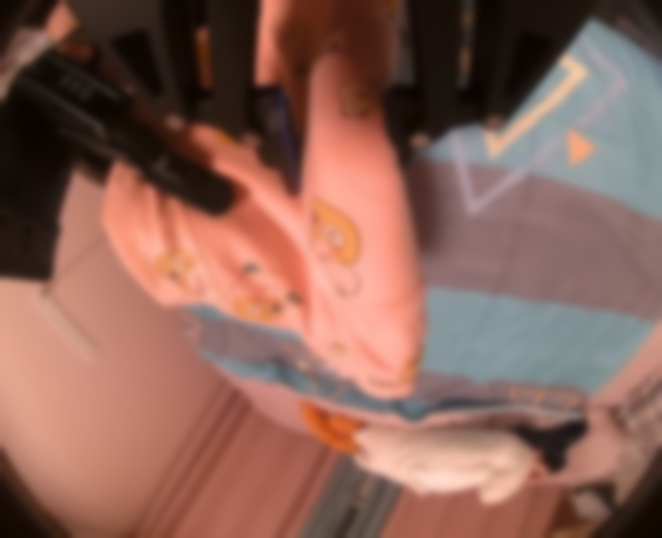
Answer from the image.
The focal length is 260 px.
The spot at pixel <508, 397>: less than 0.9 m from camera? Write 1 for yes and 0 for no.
1
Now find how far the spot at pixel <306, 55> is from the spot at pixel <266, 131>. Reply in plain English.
I get 0.045 m.
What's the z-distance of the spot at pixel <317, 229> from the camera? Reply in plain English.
Looks like 0.105 m.
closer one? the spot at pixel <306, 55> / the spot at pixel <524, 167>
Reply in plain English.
It's the spot at pixel <306, 55>.
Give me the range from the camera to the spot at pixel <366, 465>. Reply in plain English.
0.573 m.
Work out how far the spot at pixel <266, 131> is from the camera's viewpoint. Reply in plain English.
Roughly 0.075 m.
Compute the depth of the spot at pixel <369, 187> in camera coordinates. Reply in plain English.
Its depth is about 0.081 m.
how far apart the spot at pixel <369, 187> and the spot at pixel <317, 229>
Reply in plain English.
Close to 0.032 m.
